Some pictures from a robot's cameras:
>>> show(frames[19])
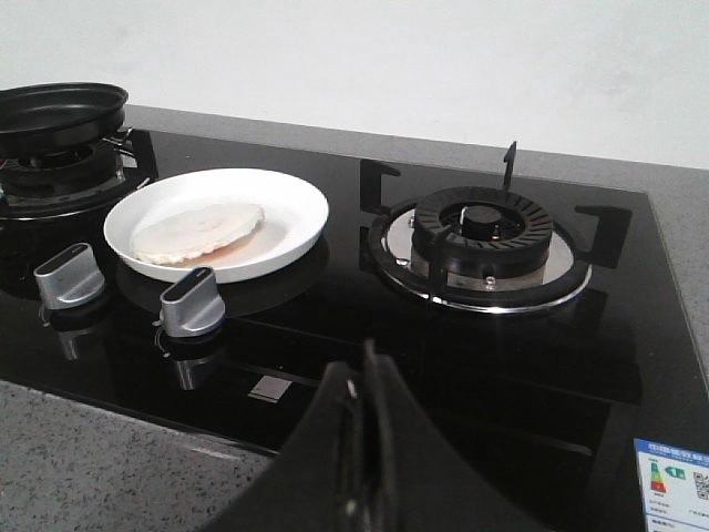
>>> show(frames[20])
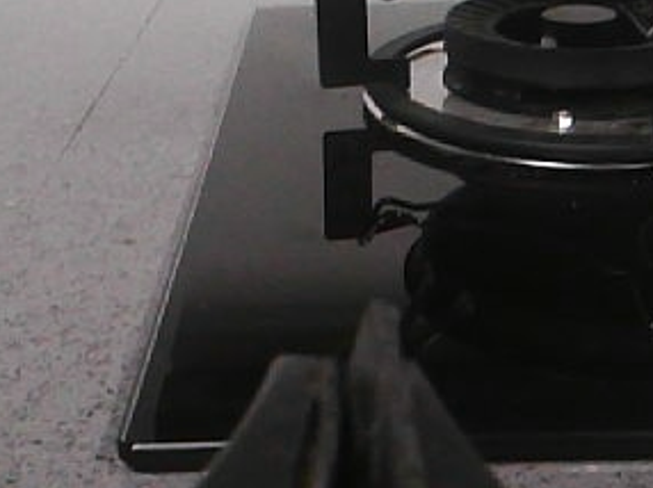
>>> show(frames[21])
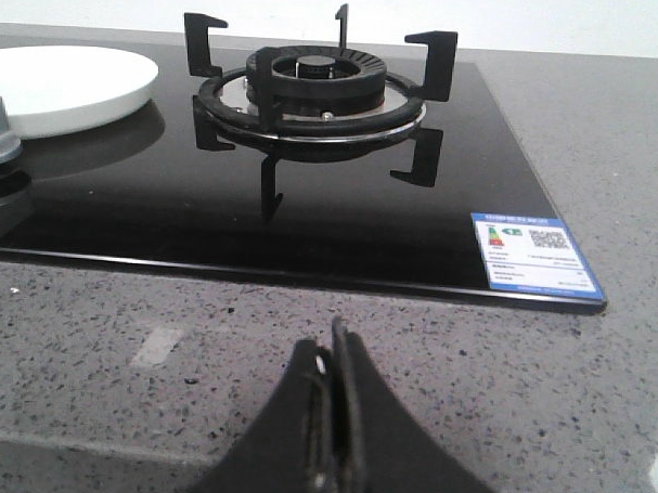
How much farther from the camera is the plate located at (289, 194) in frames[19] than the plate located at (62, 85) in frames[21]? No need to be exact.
3 inches
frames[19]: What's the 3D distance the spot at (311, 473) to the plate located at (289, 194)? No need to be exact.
~18 inches
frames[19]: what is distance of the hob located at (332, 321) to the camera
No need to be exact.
~15 inches
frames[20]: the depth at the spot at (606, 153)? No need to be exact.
~15 inches
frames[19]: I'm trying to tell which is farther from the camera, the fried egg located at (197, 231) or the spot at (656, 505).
the fried egg located at (197, 231)
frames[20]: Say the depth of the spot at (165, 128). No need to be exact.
~18 inches
